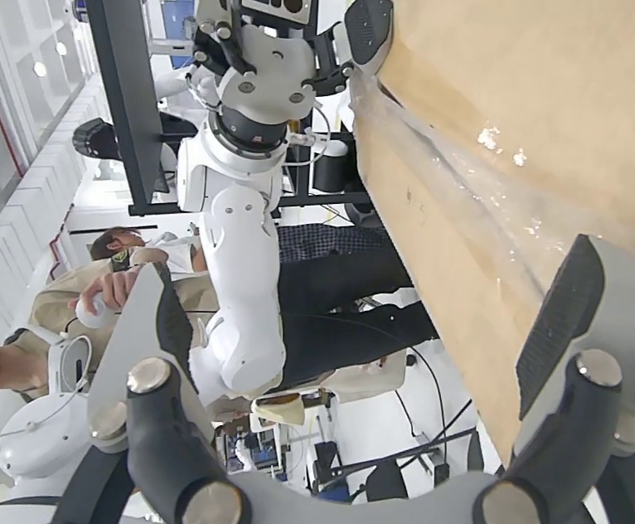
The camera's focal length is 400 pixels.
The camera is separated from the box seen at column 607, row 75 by 111 mm.
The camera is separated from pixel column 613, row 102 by 110 mm.
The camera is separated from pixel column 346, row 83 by 323 mm.
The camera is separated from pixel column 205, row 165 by 395 mm.
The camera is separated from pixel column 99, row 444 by 84 mm.
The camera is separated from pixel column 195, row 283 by 1012 mm.
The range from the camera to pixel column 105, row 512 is 79 mm.
